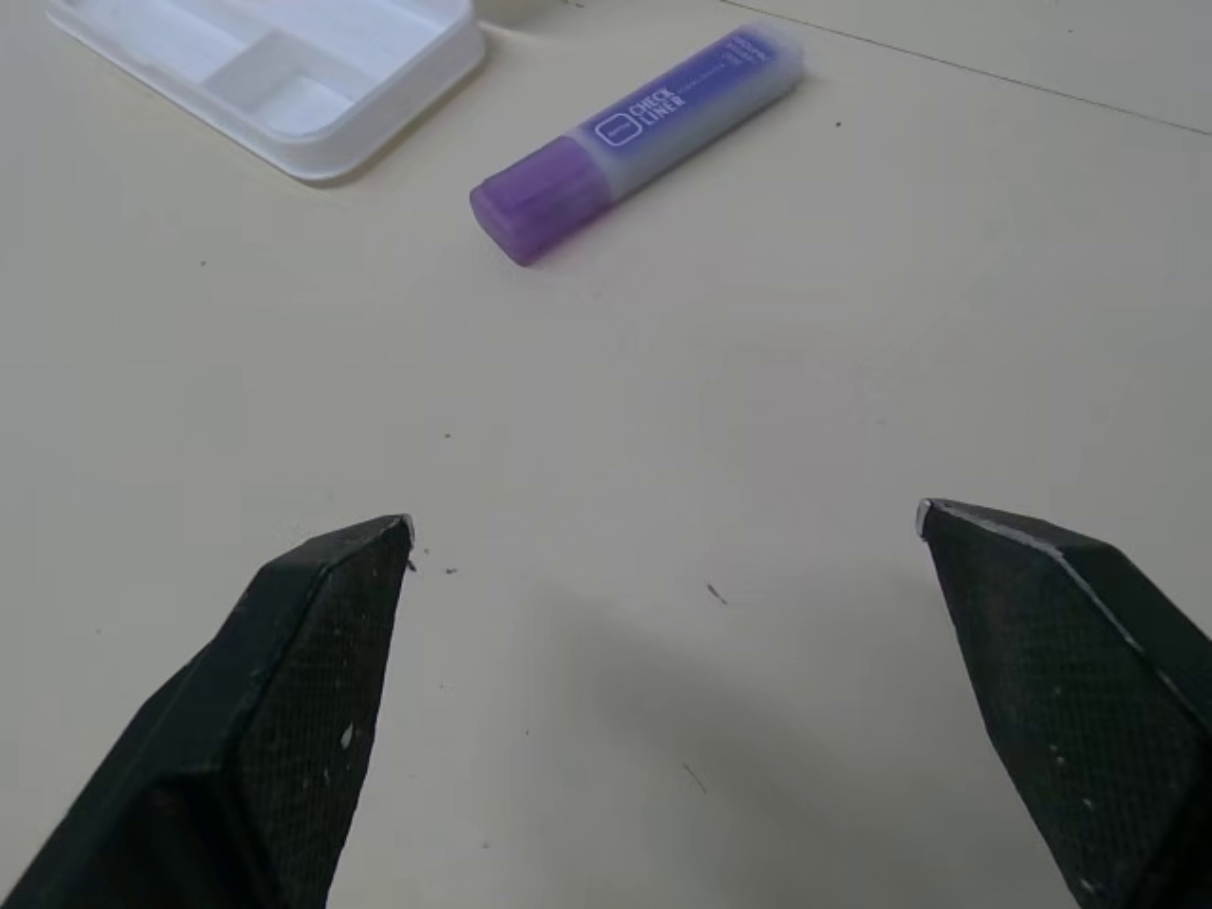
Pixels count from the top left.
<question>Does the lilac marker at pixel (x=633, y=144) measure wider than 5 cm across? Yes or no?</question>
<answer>No</answer>
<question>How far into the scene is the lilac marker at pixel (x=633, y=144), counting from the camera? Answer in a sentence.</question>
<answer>The lilac marker at pixel (x=633, y=144) sits 21.3 cm from the camera.</answer>
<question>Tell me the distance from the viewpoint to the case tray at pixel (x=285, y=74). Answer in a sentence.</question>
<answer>The depth of the case tray at pixel (x=285, y=74) is 26.6 cm.</answer>
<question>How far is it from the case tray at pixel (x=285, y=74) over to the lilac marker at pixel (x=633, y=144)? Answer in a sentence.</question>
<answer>Going straight from the case tray at pixel (x=285, y=74) to the lilac marker at pixel (x=633, y=144) covers 14.2 cm.</answer>
